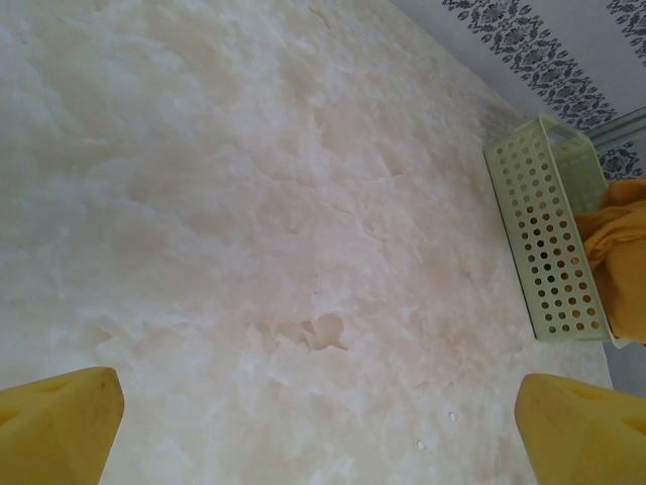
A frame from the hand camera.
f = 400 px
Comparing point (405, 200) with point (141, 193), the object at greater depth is point (405, 200).
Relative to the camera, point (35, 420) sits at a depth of 7 cm.
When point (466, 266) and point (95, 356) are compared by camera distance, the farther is point (466, 266).
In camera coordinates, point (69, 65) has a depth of 23 cm.
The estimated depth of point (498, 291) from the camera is 47 cm.
